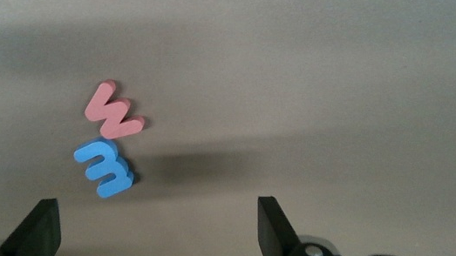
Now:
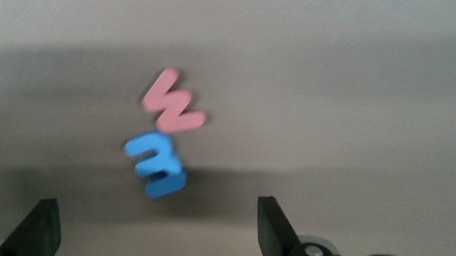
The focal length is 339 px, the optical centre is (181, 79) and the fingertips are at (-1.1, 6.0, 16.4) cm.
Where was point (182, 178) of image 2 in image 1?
[130, 177]
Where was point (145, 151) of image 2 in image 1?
[92, 157]
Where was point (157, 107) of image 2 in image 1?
[98, 117]
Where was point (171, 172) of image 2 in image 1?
[118, 174]
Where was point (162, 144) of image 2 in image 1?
[108, 149]
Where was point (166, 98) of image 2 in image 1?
[105, 109]
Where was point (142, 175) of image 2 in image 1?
[93, 178]
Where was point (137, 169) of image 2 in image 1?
[88, 173]
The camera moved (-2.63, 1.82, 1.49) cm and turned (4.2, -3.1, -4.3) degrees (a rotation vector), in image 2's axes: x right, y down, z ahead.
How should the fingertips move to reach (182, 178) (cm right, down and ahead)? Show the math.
Same point in image 1: (130, 177)
Lens distortion: small
Without the rotation = (130, 177) rotated by (-4.2, 3.1, 4.3) degrees = (139, 200)
Disparity in x = 139 - 182 = -43 px
Pixels from centre = 139 - 181 = -42 px
Depth = (focal length * move right - pixels from centre * move ahead) / disparity = (339 * (-2.63) - (-42) * 1.49) / (-43) = (-891.57 - (-62.58)) / (-43) = -828.99 / (-43) = 19.3 cm
Right of the camera = (x - centre x) * depth / focal length = (182 - 181) * 19.3 / 339 = 0.1 cm
Down from the camera = (y - centre y) * depth / focal length = (178 - 79) * 19.3 / 339 = 5.6 cm
Offset = (right, down, depth) - fingertips = (0.1, 5.6, 19.3) - (-1.1, 6.0, 16.4) = (1.2, -0.4, 2.9) cm
Would the fingertips close on that exact spot? no
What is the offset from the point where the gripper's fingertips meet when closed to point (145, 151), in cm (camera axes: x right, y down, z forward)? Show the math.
Same point in image 1: (92, 157)
Lens distortion: small
Without the rotation = (92, 157) rotated by (-4.2, 3.1, 4.3) degrees = (103, 176)
Disparity in x = 103 - 145 = -42 px
Pixels from centre = 103 - 181 = -78 px
Depth = (focal length * move right - pixels from centre * move ahead) / disparity = (339 * (-2.63) - (-78) * 1.49) / (-42) = (-891.57 - (-116.22)) / (-42) = -775.35 / (-42) = 18.5 cm
Right of the camera = (x - centre x) * depth / focal length = (145 - 181) * 18.5 / 339 = -2.0 cm
Down from the camera = (y - centre y) * depth / focal length = (151 - 79) * 18.5 / 339 = 3.9 cm
Offset = (right, down, depth) - fingertips = (-2.0, 3.9, 18.5) - (-1.1, 6.0, 16.4) = (-0.9, -2.1, 2.1) cm
Would the fingertips close on that exact spot? no
